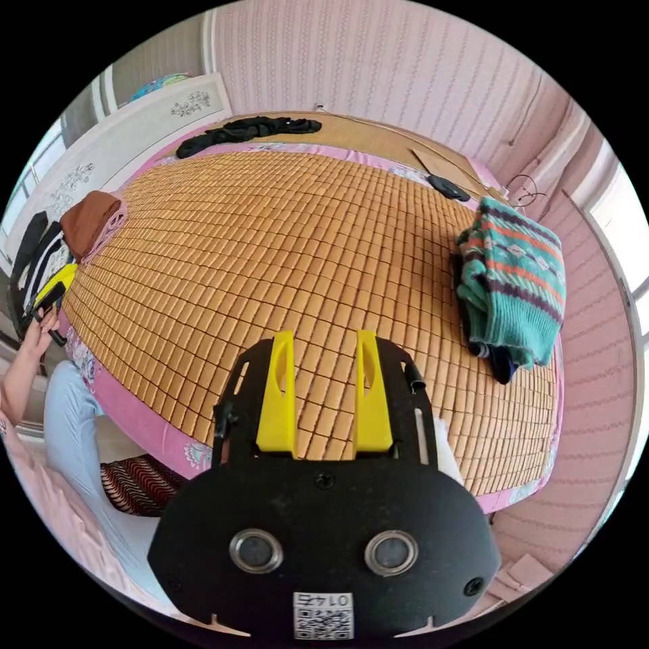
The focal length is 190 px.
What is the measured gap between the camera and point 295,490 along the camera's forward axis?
1.61 inches

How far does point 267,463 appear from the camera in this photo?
0.05 metres
